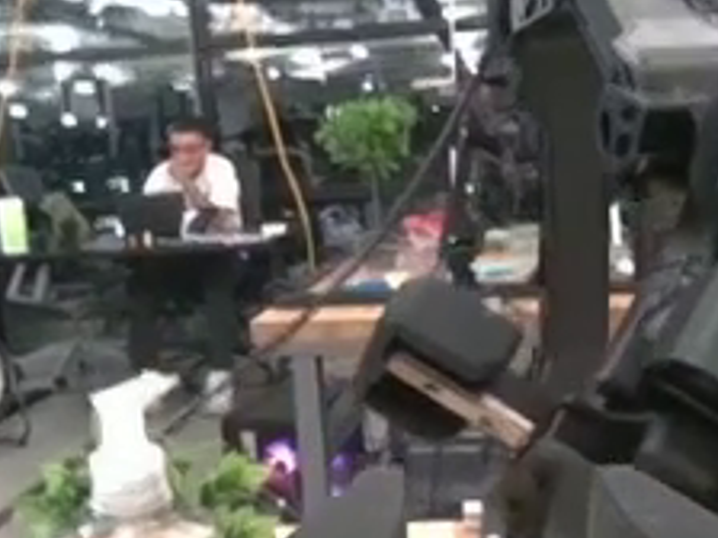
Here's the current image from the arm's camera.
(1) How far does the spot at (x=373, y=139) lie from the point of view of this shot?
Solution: 2767 millimeters
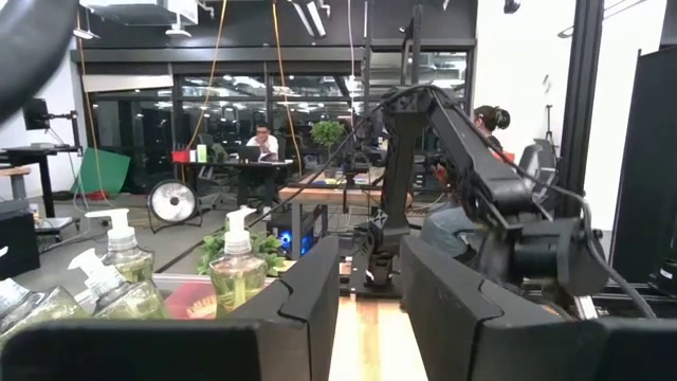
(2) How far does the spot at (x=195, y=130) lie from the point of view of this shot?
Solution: 4844 millimeters
